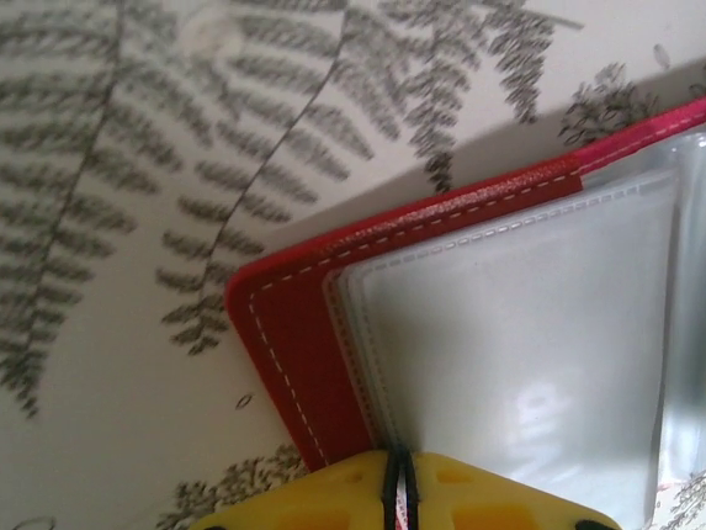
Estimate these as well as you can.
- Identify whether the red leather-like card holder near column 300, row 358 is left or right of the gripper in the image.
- left
